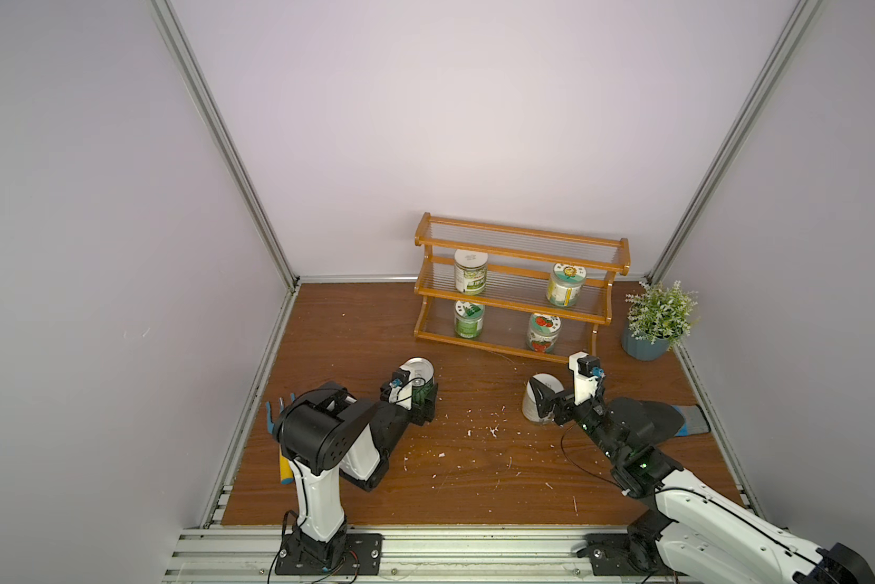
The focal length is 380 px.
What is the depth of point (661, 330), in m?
0.909
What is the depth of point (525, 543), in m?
0.769
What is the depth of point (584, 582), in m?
0.723
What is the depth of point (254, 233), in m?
1.083
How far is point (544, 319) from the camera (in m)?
0.997
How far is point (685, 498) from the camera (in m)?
0.542
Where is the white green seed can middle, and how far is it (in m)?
(470, 265), 0.919 m
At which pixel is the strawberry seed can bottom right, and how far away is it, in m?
(542, 337), 0.987 m
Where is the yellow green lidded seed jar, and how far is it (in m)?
(566, 284), 0.904 m
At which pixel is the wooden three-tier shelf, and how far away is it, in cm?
(521, 292), 99.0 cm
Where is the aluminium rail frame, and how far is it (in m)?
(423, 567), 0.740 m
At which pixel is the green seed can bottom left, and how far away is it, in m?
(469, 317), 1.011 m
